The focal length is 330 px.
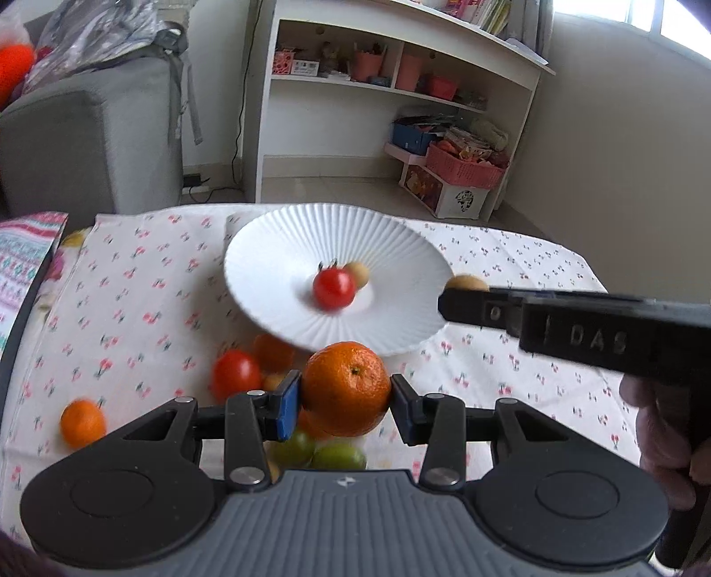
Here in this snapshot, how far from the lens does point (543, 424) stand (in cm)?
7.6

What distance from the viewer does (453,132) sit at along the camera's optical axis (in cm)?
111.8

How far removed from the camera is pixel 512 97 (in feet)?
3.332

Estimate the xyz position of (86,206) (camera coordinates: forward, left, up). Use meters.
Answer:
(0.317, 0.333, 0.126)

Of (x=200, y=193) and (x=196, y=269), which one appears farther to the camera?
(x=200, y=193)

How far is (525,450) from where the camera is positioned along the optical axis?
0.208 ft

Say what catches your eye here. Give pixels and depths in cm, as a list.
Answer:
- cherry-print cloth (133, 275): 29.5 cm
- small mandarin (82, 421): 15.7 cm
- small tan longan (357, 272): 31.4 cm
- orange mandarin (347, 387): 12.7 cm
- white ribbed plate (276, 248): 32.1 cm
- red tomato (333, 289): 28.7 cm

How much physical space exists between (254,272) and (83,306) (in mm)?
184

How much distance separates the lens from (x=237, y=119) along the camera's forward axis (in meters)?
1.024

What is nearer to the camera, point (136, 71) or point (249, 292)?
point (249, 292)

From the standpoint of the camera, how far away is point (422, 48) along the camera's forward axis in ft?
3.432

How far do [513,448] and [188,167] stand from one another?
1309 millimetres

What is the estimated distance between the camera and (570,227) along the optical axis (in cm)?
101.6

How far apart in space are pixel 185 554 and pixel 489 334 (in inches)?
13.35

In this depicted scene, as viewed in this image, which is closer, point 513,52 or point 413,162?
point 513,52

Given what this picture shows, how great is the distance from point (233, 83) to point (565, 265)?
3.743 feet

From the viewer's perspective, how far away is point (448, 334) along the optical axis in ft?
1.038

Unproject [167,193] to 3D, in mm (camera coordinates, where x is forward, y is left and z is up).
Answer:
(705, 443, 276)
